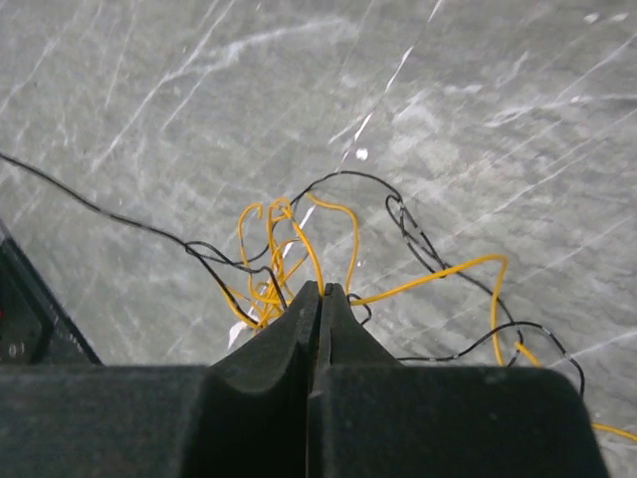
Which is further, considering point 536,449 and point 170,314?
point 170,314

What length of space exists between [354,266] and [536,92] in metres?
0.125

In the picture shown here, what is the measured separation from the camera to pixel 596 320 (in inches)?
7.11

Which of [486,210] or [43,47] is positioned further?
[43,47]

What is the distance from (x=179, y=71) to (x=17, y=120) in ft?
0.733

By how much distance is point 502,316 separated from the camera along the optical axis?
0.658ft

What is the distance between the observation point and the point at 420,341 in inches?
8.69

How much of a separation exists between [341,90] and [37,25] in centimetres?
34.1

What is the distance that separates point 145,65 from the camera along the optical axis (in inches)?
13.07

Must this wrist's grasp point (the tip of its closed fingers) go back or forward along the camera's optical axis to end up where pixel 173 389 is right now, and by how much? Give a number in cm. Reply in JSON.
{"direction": "back", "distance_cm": 11.7}

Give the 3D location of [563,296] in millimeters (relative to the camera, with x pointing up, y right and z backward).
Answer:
(-26, 110, -187)

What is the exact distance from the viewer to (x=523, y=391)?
1.22 inches

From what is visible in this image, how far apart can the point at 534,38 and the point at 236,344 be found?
24.1 centimetres

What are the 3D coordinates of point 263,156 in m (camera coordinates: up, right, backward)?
(0.052, -0.034, -0.274)

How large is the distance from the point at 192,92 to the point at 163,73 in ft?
0.114

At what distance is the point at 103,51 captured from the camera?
359 millimetres

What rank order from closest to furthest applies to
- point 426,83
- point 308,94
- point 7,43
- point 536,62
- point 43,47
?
1. point 536,62
2. point 426,83
3. point 308,94
4. point 43,47
5. point 7,43

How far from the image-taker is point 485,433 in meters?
0.029

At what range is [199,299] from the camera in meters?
0.301

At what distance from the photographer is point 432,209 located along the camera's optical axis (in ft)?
0.716

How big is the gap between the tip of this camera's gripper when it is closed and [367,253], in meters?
0.091

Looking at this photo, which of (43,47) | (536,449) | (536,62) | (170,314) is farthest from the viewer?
(43,47)

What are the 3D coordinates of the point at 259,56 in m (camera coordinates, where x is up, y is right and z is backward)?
(0.117, -0.037, -0.276)

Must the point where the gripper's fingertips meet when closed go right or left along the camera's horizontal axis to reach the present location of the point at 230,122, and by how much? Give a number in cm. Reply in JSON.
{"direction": "left", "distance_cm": 6.0}

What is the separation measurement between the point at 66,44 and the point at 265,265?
29.0 centimetres

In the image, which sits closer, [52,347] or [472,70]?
[472,70]

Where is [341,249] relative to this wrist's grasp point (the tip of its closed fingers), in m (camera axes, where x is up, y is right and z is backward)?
(0.012, 0.012, -0.096)
